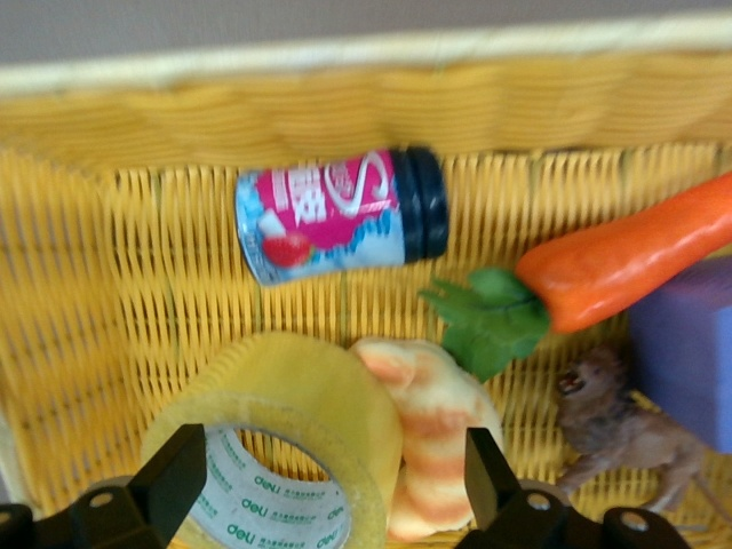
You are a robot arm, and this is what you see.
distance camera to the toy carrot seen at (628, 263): 7.0 inches
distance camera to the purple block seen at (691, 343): 7.0 inches
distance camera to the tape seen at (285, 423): 6.6 inches
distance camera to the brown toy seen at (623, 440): 8.2 inches
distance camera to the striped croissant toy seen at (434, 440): 8.0 inches
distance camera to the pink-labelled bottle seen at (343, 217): 6.5 inches
